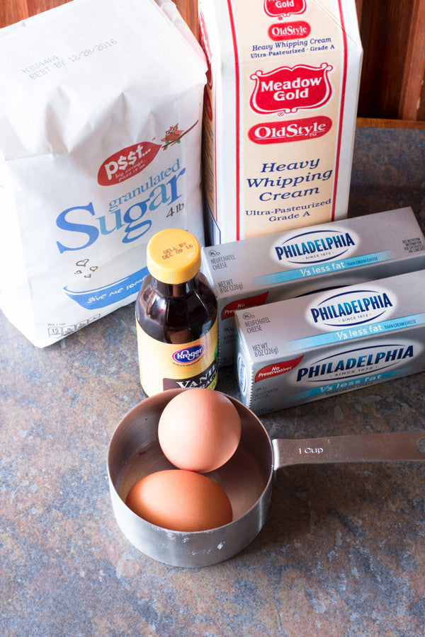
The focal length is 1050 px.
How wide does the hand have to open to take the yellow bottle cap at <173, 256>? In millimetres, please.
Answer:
33 mm
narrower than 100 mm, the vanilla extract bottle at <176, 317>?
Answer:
yes
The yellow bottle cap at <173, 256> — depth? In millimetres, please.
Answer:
611 mm
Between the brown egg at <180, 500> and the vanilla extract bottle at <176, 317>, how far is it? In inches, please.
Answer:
4.4 in
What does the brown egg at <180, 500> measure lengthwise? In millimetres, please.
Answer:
58 mm
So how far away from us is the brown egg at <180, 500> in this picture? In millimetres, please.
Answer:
589 mm
